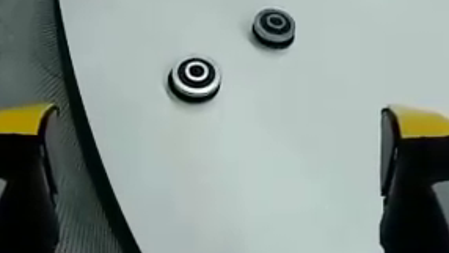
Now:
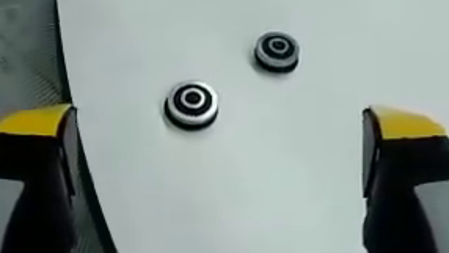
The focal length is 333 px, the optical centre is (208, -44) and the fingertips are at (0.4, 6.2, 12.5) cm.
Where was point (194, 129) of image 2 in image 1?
[197, 102]
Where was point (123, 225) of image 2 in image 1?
[132, 197]
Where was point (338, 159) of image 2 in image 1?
[336, 134]
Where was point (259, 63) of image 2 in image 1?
[257, 38]
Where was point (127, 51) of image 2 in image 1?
[128, 26]
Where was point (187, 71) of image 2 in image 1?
[187, 46]
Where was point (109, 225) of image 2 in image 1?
[117, 197]
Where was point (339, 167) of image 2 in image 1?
[338, 141]
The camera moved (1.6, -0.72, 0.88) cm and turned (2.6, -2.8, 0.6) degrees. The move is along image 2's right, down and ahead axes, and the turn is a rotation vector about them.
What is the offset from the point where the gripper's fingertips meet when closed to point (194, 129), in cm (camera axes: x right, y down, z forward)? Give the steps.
Same point in image 1: (197, 102)
Lens distortion: significant, but it mostly cancels in the depth
Without the rotation = (197, 102) rotated by (-2.6, 2.8, -0.6) degrees = (215, 120)
Shift in x = 215 − 194 = 21 px
Pixels from centre = 215 − 208 = 7 px
Depth = (focal length × move right − pixels from centre × move ahead) ÷ shift = (333 × 1.6 − 7 × 0.88) ÷ 21 = (532.8 − 6.16) ÷ 21 = 526.64 ÷ 21 = 25.1 cm
Right of the camera ≈ -1.2 cm
Down from the camera ≈ 14.4 cm
Offset = (right, down, depth) − fingertips = (-1.2, 14.4, 25.1) − (0.4, 6.2, 12.5) = (-1.6, 8.2, 12.6) cm
Between the fingers? no
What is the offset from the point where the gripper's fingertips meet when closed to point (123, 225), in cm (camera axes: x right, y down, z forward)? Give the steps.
Same point in image 1: (132, 197)
Lens distortion: too large to triangulate
Depth ≈ 16.9 cm
Right of the camera ≈ -5.9 cm
Down from the camera ≈ 18.6 cm
Offset = (right, down, depth) − fingertips = (-5.9, 18.6, 16.9) − (0.4, 6.2, 12.5) = (-6.3, 12.4, 4.4) cm
Between the fingers? no
